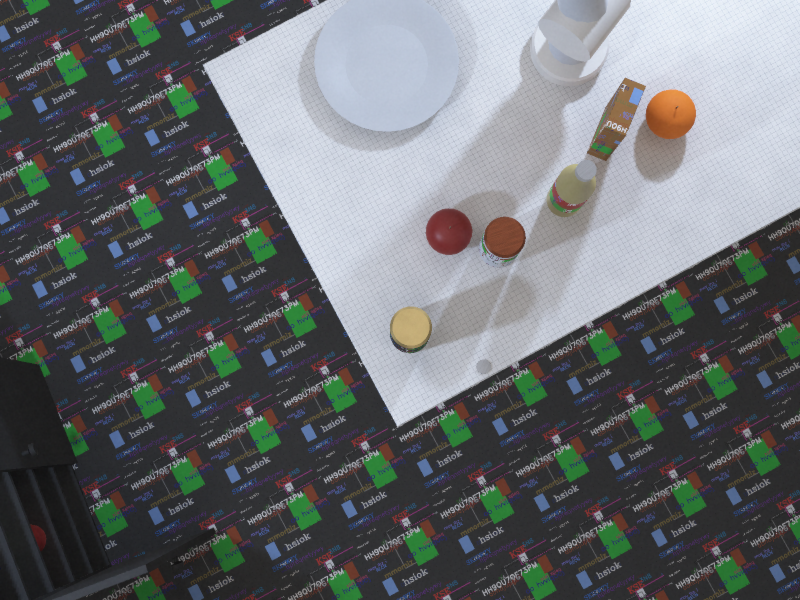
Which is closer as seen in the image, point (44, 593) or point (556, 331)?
point (556, 331)

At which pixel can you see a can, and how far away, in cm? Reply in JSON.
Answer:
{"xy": [410, 329], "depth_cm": 185.8}

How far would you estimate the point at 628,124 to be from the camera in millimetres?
1845

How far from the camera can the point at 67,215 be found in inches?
112.36

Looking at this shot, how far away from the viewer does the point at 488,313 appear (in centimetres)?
198.5

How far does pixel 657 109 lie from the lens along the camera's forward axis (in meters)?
1.957

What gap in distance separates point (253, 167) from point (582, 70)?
43.16 inches

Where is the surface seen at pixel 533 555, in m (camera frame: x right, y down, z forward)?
(0.311, 0.595, 2.773)

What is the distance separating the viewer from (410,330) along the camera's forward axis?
1.858 m

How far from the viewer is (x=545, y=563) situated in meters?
2.771

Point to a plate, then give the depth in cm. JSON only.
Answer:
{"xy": [386, 63], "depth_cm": 202.7}

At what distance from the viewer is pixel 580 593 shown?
2764 mm

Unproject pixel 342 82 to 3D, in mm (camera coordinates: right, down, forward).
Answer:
(-97, -368, 2018)

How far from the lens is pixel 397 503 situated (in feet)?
9.134

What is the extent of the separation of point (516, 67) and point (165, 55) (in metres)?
1.176

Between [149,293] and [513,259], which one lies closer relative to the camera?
[513,259]

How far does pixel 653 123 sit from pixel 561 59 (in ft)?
0.610

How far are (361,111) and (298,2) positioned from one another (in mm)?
1013
